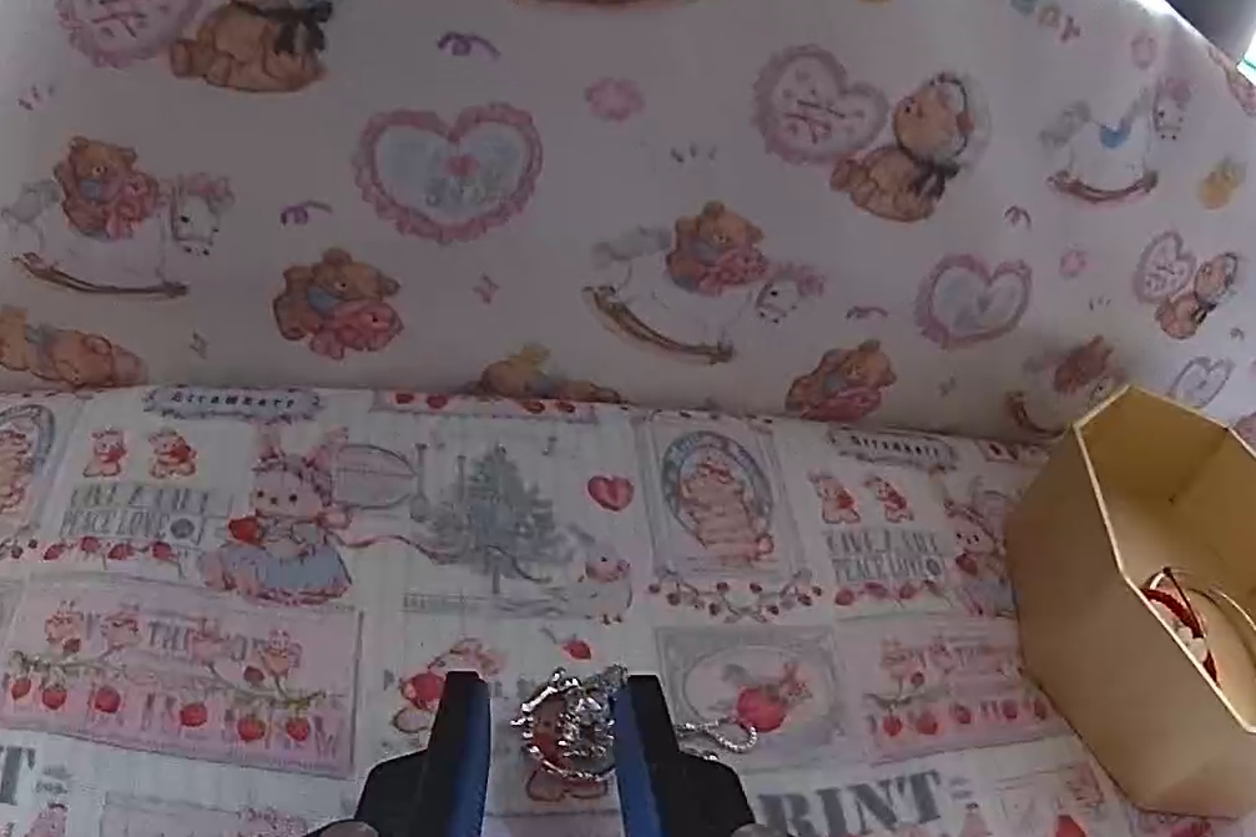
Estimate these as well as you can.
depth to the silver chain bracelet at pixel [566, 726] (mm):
138
